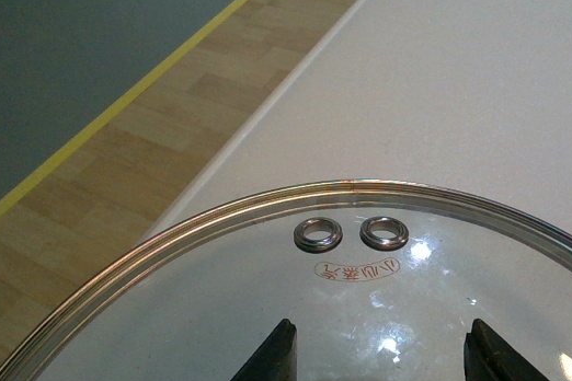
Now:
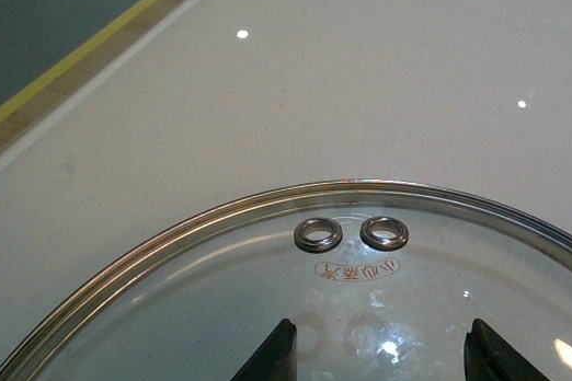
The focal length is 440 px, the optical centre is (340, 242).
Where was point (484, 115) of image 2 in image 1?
[546, 165]
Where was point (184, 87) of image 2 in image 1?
[309, 141]
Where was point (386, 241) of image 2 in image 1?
moved
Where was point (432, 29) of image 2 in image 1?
[502, 87]
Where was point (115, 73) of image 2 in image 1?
[257, 130]
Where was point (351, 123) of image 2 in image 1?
[439, 171]
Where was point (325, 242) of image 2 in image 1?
moved
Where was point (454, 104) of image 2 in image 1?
[521, 155]
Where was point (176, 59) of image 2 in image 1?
[301, 117]
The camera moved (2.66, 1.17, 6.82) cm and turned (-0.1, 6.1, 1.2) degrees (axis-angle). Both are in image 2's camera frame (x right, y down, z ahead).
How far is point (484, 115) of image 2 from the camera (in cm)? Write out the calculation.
Match in image 1: (546, 165)
Lens distortion: small
Corrected for the turn = (546, 165) rotated by (0.1, -6.1, -1.2) degrees = (490, 164)
Disparity in y = 164 - 115 = 49 px
Pixels from centre = 164 - 242 = -78 px
Depth = (focal length · move down - pixels from centre · move ahead) / disparity = (440 · 1.17 - (-78) · 6.82) / 49 = (514.8 - (-531.96)) / 49 = 1046.76 / 49 = 21.4 cm
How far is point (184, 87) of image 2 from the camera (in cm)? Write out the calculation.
Match in image 1: (309, 141)
Lens distortion: small
Corrected for the turn = (309, 141) rotated by (0.1, -6.1, -1.2) degrees = (259, 140)
Disparity in x = 259 - 184 = 75 px
Pixels from centre = 259 - 340 = -81 px
Depth = (focal length · move right - pixels from centre · move ahead) / disparity = (440 · 2.66 - (-81) · 6.82) / 75 = (1170.4 - (-552.42)) / 75 = 1722.82 / 75 = 23.0 cm
